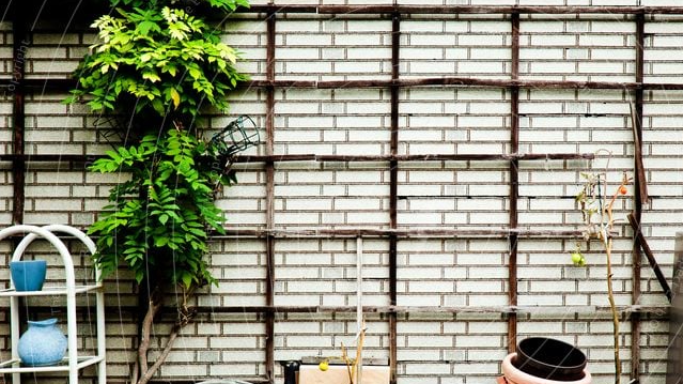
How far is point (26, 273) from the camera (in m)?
4.113
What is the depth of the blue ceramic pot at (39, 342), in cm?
408.0
